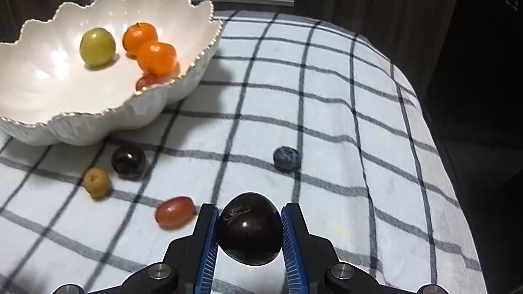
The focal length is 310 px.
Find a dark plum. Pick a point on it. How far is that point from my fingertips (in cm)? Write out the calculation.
Where the fingertips would meet: at (251, 214), depth ≈ 12.9 cm
Dark plum: at (248, 227), depth ≈ 10.5 cm
Forward = object depth − fingertip depth = 10.5 − 12.9 = -2.4 cm
Right of the fingertips ≈ -0.1 cm
Down from the fingertips ≈ -0.2 cm
Straight-line distance = √(forward² + right² + down²) = √((-2.4)² + (-0.1)² + (-0.2)²) = 2.4 cm
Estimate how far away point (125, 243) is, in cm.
19.6
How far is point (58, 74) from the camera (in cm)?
34.4
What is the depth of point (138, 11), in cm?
39.9
